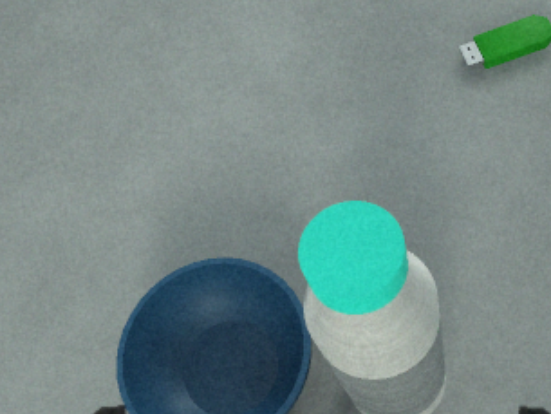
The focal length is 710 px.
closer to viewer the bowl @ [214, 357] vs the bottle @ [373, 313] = the bottle
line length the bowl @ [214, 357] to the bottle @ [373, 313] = 0.153 meters
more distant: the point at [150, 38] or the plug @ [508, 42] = the point at [150, 38]
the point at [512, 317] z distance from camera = 0.319 meters
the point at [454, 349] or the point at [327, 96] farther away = the point at [327, 96]
